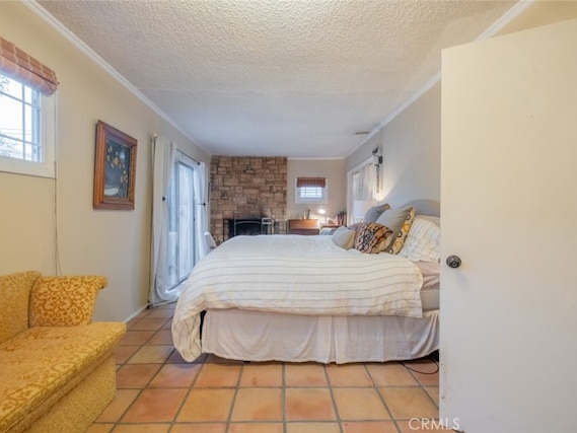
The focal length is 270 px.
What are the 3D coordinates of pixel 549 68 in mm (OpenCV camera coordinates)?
(1096, -622, 1131)

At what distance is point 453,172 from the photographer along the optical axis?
129cm

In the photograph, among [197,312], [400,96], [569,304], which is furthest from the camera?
[400,96]

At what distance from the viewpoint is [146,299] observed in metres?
3.10

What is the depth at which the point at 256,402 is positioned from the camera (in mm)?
1582

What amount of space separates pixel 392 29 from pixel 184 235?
12.9 feet

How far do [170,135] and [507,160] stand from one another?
12.2ft

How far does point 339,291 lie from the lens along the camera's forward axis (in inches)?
72.4

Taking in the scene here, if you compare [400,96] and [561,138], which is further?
[400,96]

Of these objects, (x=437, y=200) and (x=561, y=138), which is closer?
(x=561, y=138)

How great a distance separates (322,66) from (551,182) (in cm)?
177

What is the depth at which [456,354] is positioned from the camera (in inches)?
51.8

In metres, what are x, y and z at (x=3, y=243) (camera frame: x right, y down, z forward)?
(-1.56, 0.15, 1.51)

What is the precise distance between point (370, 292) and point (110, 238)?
2258mm

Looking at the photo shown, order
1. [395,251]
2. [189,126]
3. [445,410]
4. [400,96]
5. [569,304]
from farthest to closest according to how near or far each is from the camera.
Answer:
[189,126]
[400,96]
[395,251]
[445,410]
[569,304]

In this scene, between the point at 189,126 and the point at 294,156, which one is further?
the point at 294,156

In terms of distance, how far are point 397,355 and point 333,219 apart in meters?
4.27

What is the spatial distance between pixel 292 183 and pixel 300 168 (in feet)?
1.25

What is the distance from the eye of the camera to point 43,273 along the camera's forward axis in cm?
176

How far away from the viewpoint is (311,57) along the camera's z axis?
211cm

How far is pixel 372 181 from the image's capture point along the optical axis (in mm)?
4147

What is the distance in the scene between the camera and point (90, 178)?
2182 mm

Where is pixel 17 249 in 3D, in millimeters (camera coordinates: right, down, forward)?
(-1563, 194, 1585)
